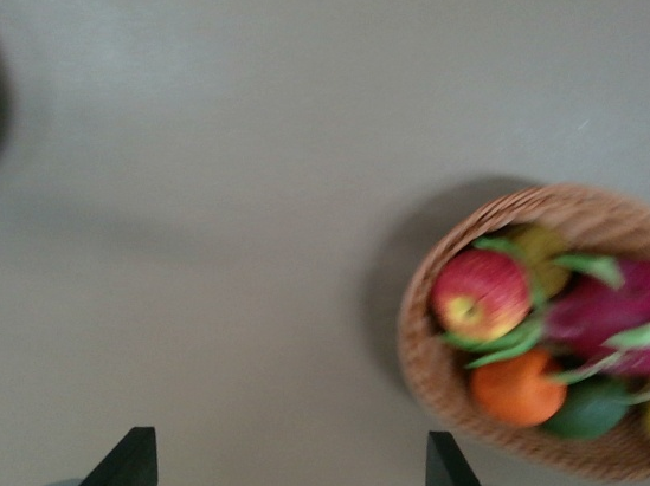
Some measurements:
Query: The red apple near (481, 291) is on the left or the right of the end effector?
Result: The red apple near (481, 291)? right.
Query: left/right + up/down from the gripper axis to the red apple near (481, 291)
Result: Move 0.130 m to the right and 0.041 m up.
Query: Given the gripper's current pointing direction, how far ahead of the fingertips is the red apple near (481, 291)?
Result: Looks like 0.185 m.
